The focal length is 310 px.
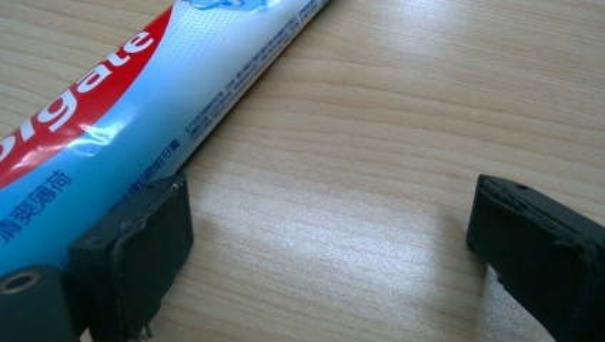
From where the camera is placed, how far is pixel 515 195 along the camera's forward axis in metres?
0.07

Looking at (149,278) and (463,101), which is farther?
(463,101)

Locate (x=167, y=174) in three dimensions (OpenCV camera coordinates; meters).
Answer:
(-0.042, 0.001, 0.097)

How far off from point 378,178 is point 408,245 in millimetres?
25

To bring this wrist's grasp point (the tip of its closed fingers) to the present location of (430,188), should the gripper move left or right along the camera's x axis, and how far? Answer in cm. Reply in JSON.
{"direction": "right", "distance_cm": 3.7}

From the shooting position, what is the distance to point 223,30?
0.11 metres

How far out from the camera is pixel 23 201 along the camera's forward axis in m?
0.07

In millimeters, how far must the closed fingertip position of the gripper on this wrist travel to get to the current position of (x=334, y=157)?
13

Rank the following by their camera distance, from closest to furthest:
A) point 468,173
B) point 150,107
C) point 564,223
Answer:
1. point 564,223
2. point 150,107
3. point 468,173

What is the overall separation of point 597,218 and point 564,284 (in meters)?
0.07

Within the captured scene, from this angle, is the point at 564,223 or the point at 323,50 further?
the point at 323,50

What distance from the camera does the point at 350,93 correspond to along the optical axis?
129 millimetres

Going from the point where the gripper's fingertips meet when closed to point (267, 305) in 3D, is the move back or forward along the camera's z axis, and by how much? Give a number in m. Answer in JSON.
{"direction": "back", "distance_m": 0.018}

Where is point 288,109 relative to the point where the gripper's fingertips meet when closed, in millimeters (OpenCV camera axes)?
(-14, -31, 13)

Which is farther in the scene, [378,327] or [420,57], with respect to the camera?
[420,57]

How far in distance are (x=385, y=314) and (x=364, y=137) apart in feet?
0.20

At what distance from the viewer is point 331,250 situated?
101 mm

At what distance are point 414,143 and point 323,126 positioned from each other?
0.04m

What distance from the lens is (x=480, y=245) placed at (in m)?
0.08

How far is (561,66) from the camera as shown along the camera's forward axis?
0.446 feet

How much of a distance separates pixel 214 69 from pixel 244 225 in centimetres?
5.4

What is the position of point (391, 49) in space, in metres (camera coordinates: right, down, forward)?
(0.041, -0.055, 0.141)

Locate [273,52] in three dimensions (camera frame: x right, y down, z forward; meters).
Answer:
(-0.011, -0.047, 0.122)

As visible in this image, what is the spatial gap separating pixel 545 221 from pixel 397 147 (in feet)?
0.19

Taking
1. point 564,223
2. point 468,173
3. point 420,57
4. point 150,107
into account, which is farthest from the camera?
point 420,57

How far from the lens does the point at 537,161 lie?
11.5 cm

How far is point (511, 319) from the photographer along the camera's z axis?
0.09 meters
